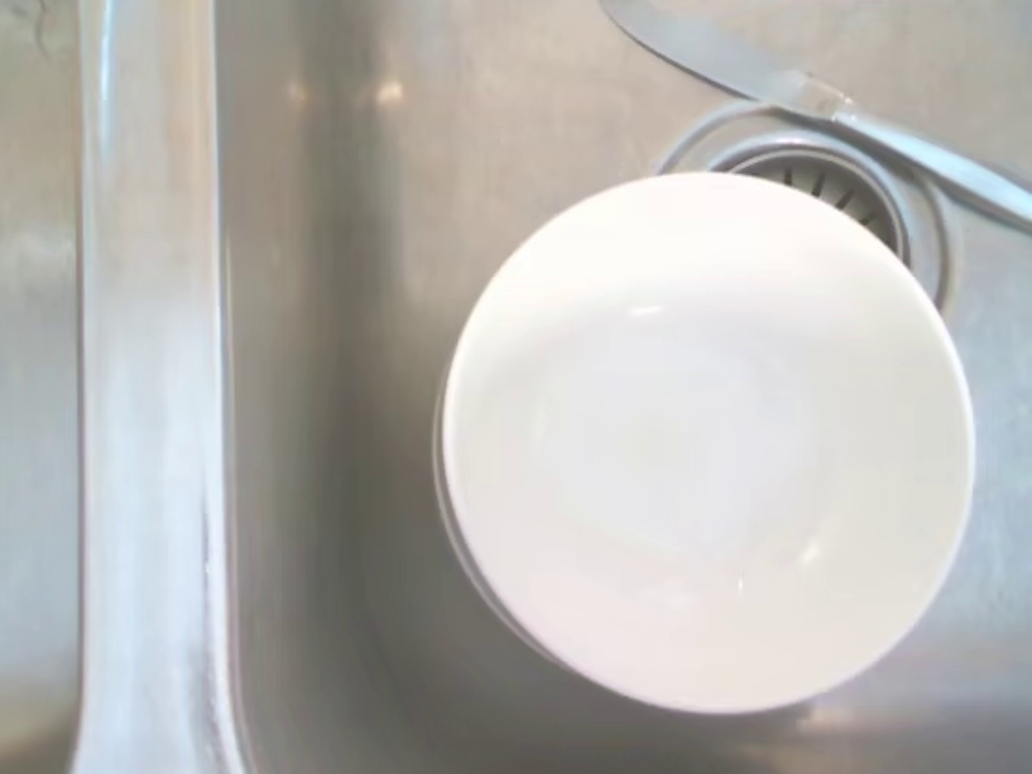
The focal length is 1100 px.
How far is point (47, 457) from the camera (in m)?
0.419
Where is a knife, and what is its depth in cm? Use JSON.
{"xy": [696, 47], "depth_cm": 43.5}
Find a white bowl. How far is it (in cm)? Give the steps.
Position in the image: (706, 466)
Edges: (706, 174), (706, 710)
Span in pixels = 710 − 174 = 536 px
Real span ≈ 15.3 cm
Depth = focal length × real span / span in pixels = 1100 × 15.3 / 536 = 31.4 cm
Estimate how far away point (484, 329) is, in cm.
32.4
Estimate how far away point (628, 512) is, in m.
0.342
